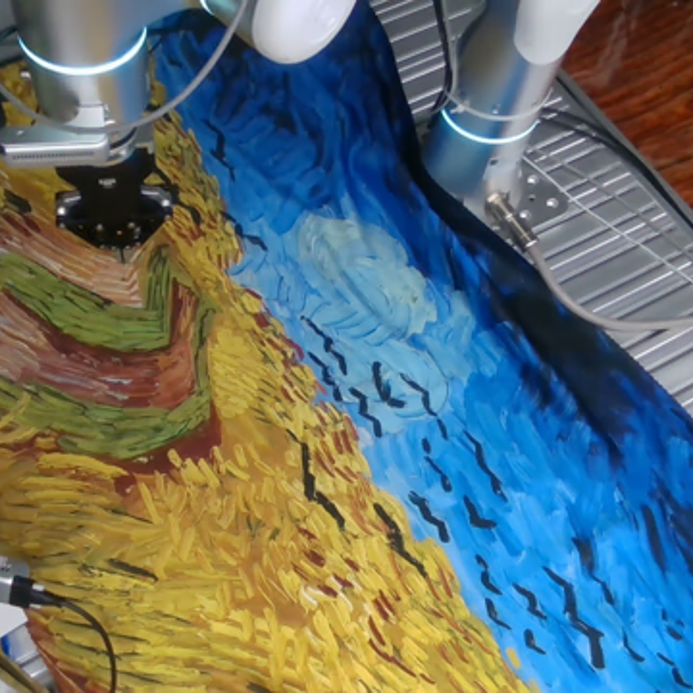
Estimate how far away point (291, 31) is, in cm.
63.1
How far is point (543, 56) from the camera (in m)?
0.965
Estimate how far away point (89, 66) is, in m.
0.676
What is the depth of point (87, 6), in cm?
62.8
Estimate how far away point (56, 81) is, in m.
0.693
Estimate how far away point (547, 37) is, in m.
0.933
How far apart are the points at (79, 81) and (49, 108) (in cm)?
5.1
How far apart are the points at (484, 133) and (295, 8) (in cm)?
51.7
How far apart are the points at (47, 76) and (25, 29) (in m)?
0.050
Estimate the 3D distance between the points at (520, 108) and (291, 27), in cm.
49.6
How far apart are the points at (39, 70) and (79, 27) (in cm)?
7.7
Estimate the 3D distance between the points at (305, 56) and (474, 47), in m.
0.402
